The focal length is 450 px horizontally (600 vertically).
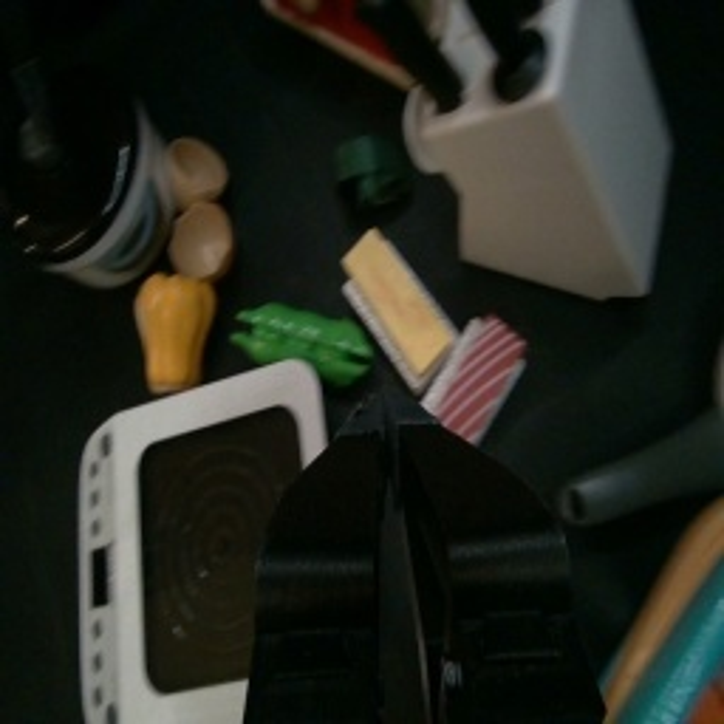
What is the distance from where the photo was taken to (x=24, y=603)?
0.30 meters

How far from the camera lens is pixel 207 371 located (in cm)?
30.7

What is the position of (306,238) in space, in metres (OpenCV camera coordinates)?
(-0.040, -0.063, 0.312)

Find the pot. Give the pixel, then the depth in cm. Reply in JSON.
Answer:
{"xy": [74, 171], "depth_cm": 27.6}

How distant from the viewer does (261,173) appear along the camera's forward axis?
33.0 cm

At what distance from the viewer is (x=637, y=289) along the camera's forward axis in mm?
247

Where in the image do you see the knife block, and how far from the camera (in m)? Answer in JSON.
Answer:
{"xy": [538, 128], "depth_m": 0.186}

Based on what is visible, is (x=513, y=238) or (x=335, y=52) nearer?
(x=513, y=238)

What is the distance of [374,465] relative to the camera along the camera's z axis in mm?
98

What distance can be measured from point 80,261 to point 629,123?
0.32m

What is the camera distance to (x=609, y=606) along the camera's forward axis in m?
0.23

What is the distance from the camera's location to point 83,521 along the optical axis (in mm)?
293

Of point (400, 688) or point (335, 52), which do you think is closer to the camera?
point (400, 688)

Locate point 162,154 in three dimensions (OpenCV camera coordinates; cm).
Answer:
(-13.9, -10.6, 30.3)

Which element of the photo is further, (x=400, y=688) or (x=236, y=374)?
(x=236, y=374)

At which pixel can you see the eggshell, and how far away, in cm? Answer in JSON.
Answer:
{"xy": [199, 205], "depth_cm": 30.4}

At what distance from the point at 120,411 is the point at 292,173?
0.18 meters

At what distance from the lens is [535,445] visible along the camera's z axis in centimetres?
25.4

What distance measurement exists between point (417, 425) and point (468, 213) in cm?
15.9

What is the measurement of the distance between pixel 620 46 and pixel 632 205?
0.192 feet
